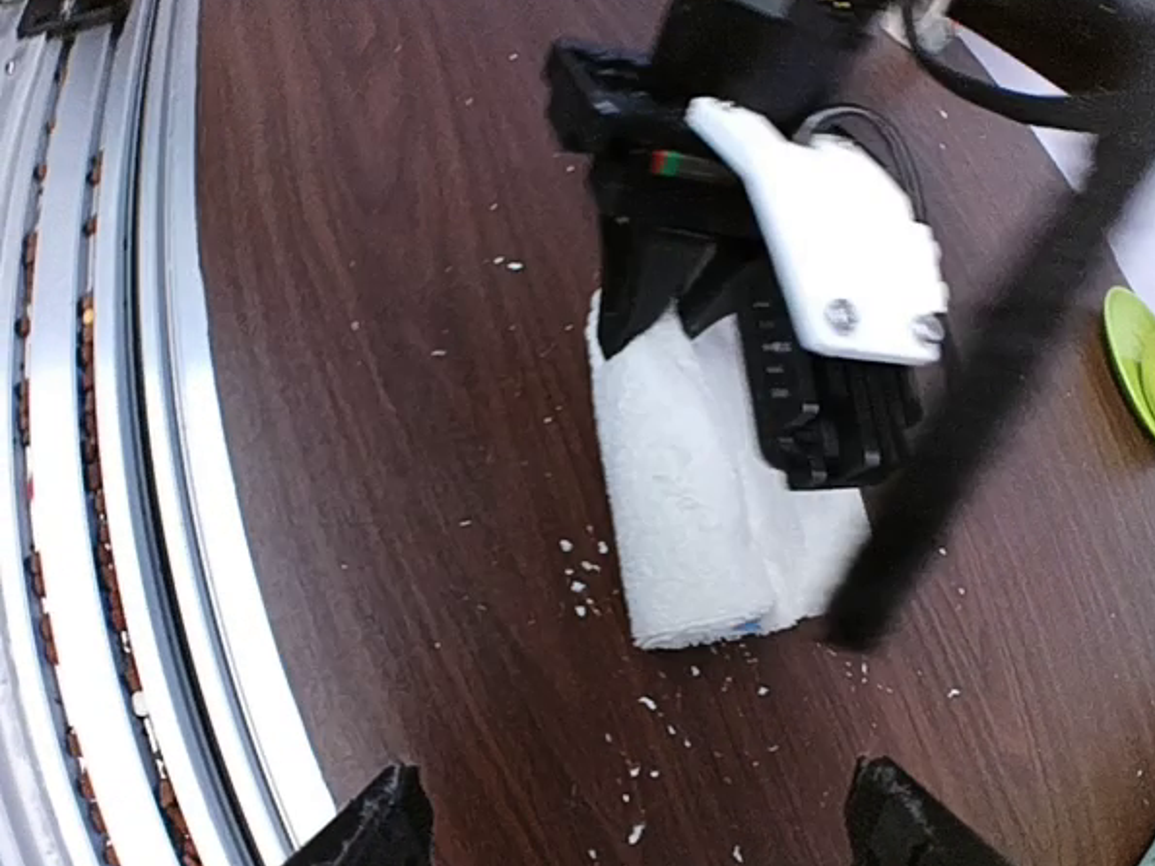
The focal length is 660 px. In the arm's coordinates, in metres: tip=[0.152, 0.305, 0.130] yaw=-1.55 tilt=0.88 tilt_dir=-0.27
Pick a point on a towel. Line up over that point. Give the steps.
Towel: at (730, 554)
Spot straight below the gripper: (521, 760)
Gap right in the image ≈ 0.052 m
Gap up in the image ≈ 0.061 m
Image right, in the arm's axes = (cos(yaw), sin(yaw)) = (cos(-1.55), sin(-1.55)) = (0.021, -1.000)
Image up, in the arm's axes = (-sin(yaw), cos(yaw)) = (1.000, 0.021)
Move = gap right * image right + gap up * image up = 0.052 * (0.021, -1.000) + 0.061 * (1.000, 0.021) = (0.062, -0.051) m
Goal = tip + move = (0.152, 0.305) + (0.062, -0.051) = (0.214, 0.254) m
Length of the move = sqrt(0.062^2 + (-0.051)^2) = 0.080 m
Lined up already (within 0.02 m)? 0.080 >= 0.02, so no
